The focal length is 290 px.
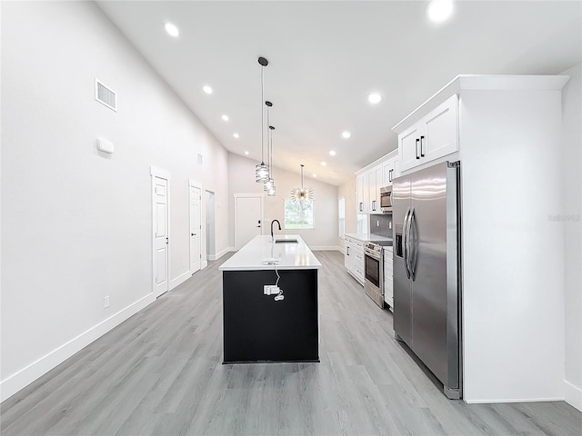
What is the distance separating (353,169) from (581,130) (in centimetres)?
547

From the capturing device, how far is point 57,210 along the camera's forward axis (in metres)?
2.70

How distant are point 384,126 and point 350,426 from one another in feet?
12.0

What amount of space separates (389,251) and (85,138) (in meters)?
3.82

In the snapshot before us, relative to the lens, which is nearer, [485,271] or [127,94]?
[485,271]

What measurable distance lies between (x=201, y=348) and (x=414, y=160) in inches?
110

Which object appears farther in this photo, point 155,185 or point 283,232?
point 283,232

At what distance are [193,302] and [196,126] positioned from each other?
425 centimetres

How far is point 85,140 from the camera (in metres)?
3.10

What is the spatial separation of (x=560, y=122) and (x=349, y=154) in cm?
416

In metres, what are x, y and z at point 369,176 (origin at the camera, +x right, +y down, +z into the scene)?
(1.51, -0.79, 5.55)

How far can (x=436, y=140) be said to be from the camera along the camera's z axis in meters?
2.34

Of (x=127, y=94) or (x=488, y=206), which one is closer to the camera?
(x=488, y=206)

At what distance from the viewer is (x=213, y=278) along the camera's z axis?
6.18 meters

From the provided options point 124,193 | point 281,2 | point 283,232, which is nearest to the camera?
point 281,2

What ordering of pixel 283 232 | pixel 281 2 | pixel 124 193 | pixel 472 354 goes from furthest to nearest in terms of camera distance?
1. pixel 283 232
2. pixel 124 193
3. pixel 281 2
4. pixel 472 354

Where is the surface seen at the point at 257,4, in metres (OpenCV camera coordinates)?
(-0.30, -1.94, 2.63)

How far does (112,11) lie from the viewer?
11.2 ft

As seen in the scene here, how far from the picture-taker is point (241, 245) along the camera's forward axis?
10422mm

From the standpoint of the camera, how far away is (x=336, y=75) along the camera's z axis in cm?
333

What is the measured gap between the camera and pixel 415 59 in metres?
2.63

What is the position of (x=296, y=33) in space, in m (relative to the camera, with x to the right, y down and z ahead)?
(0.05, -1.81, 2.84)

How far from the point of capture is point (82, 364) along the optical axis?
2.64 m
